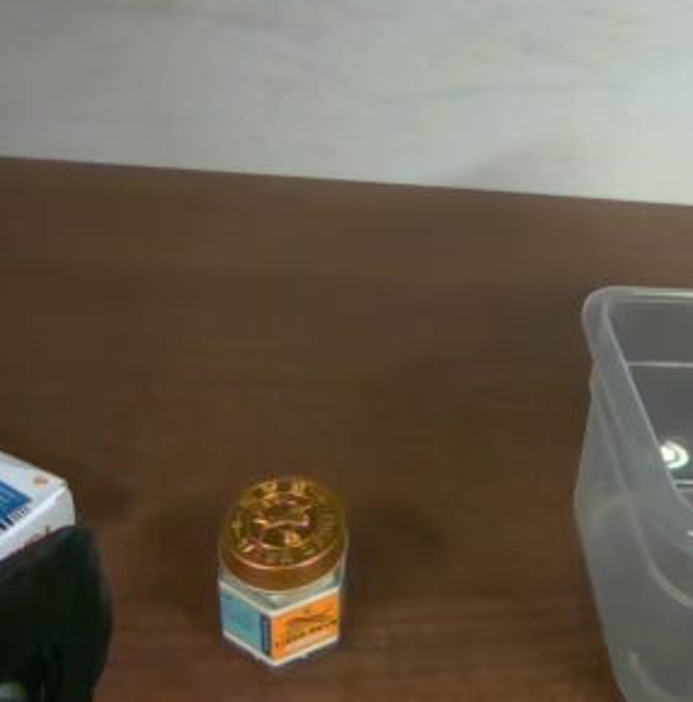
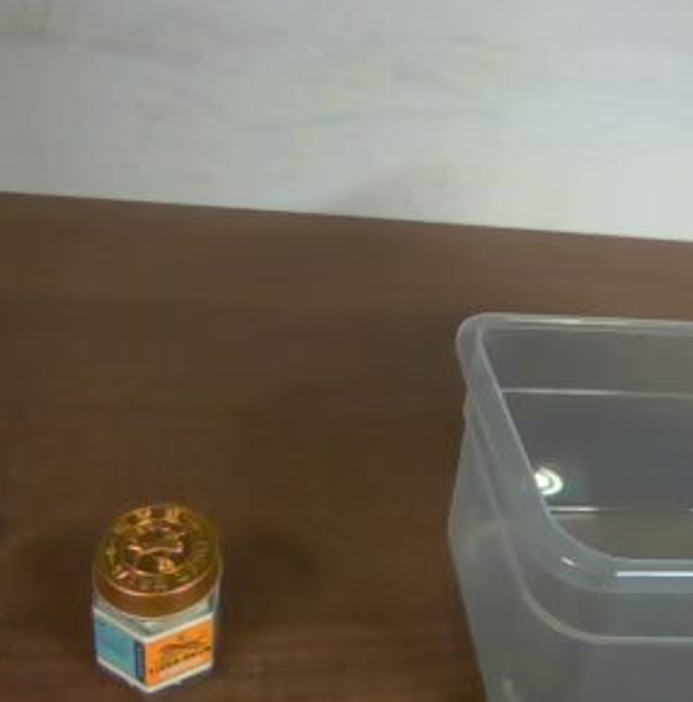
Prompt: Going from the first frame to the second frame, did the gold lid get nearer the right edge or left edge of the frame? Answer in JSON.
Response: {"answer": "left edge"}

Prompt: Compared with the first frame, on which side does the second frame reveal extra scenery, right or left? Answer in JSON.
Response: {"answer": "right"}

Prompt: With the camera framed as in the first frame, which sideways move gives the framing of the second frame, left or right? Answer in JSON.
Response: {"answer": "right"}

